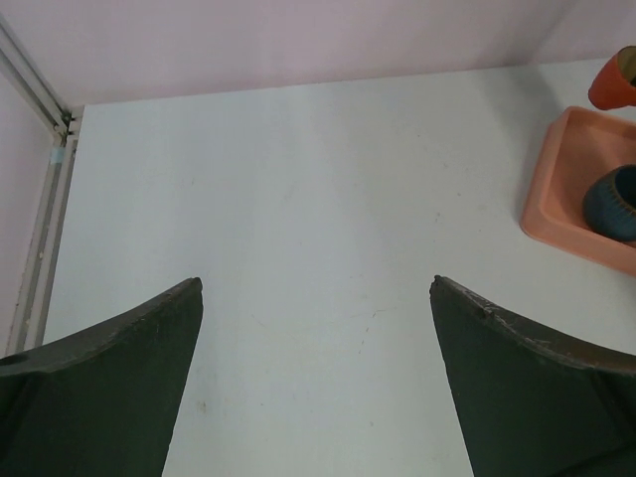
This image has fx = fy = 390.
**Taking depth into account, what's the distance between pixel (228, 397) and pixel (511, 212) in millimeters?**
About 422 mm

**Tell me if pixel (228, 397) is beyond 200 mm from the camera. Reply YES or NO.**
YES

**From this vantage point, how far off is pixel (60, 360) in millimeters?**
About 75 mm

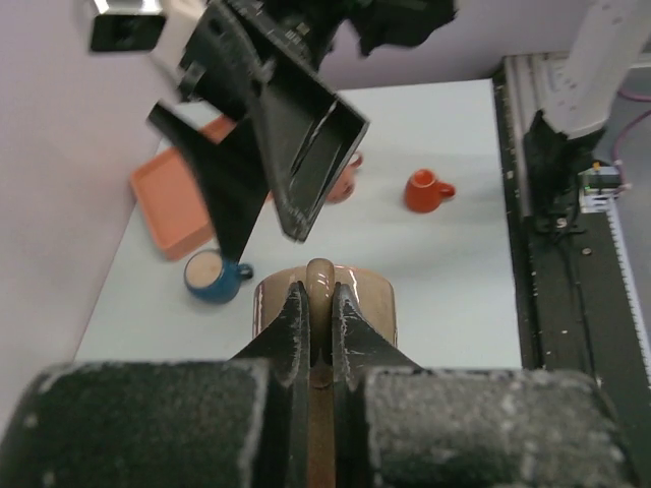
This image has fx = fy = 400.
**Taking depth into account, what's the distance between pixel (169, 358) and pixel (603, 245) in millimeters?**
About 684 mm

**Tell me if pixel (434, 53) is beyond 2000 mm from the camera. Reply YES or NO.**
NO

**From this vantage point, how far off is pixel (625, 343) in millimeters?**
About 512 mm

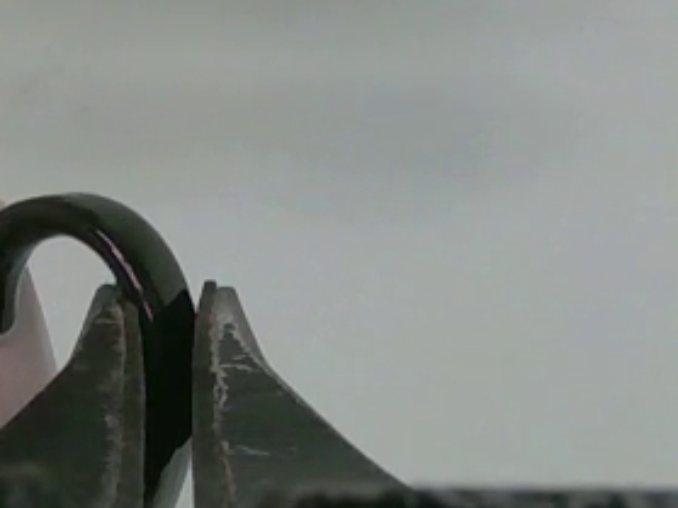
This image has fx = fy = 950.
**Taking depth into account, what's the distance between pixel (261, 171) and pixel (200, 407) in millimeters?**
About 289 mm

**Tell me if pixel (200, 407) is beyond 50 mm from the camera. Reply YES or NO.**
YES

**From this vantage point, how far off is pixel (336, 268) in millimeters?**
About 374 mm

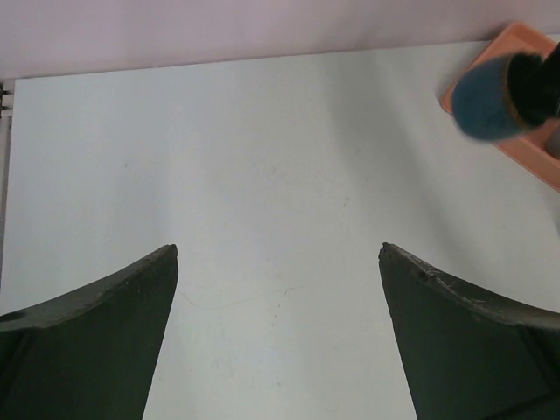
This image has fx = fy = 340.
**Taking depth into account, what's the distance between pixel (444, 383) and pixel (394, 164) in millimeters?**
About 487 mm

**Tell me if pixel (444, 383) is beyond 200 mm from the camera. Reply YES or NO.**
NO

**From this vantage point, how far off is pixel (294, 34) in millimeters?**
About 556 mm

